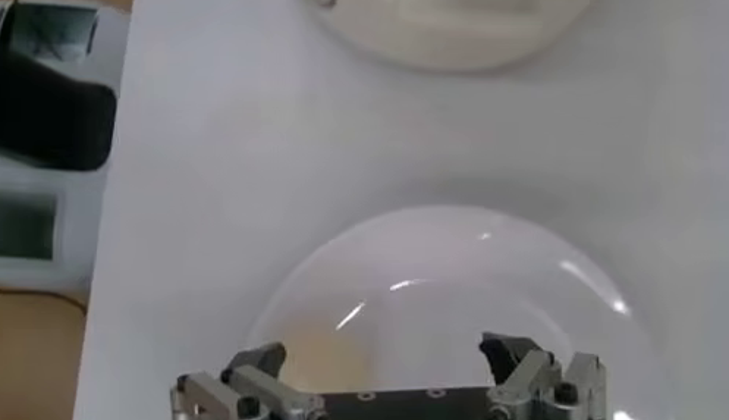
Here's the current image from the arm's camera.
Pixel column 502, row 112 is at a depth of 41.1cm.
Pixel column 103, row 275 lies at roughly 36.3cm from the camera.
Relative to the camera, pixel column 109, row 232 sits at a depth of 36.9cm.
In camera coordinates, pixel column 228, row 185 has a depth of 38.3cm.
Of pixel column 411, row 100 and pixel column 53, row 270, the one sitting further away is pixel column 53, row 270.
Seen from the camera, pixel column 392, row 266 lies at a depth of 36.4cm.
